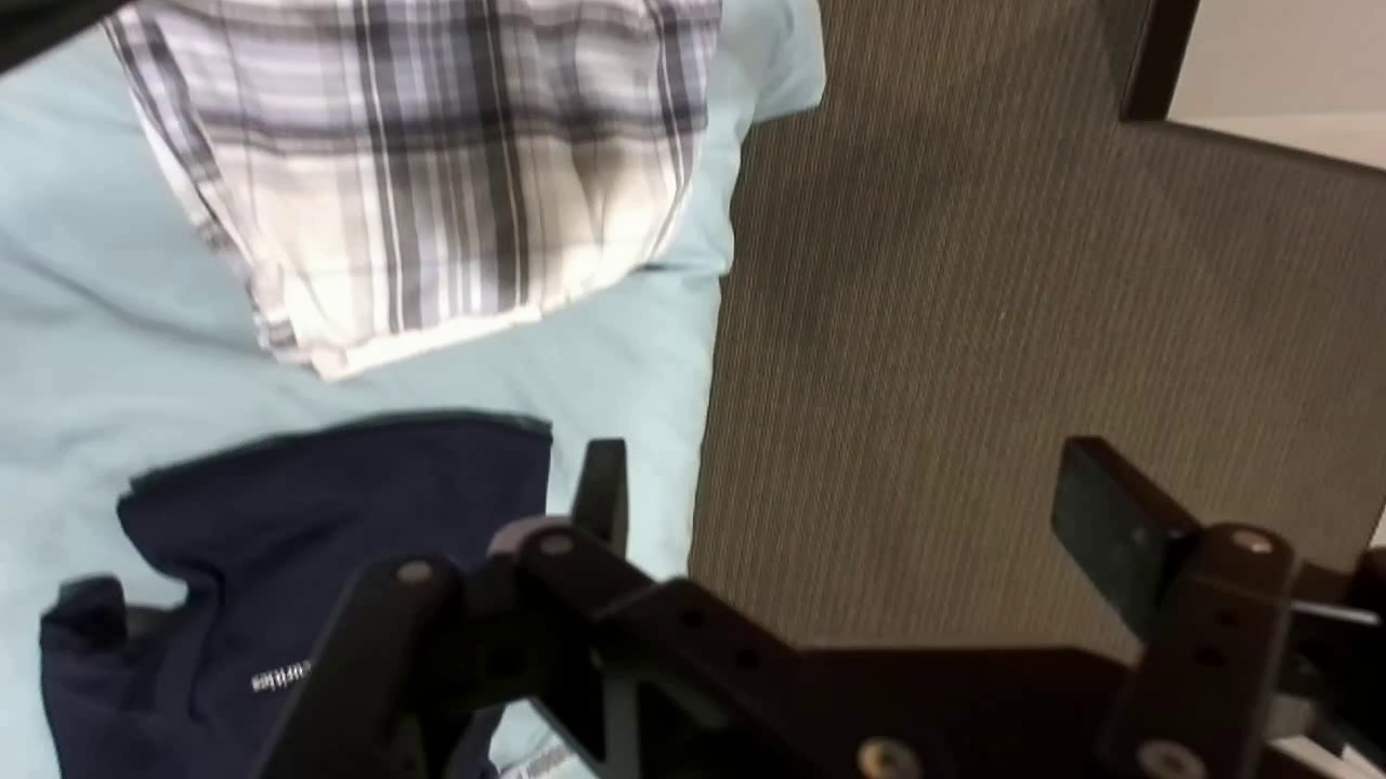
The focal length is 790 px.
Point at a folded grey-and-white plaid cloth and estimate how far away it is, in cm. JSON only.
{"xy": [433, 162], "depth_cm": 39.4}
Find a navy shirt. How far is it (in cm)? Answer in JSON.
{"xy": [358, 499], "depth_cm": 41.8}
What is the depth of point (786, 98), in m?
0.461
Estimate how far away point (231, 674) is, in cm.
39.7
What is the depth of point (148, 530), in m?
0.378
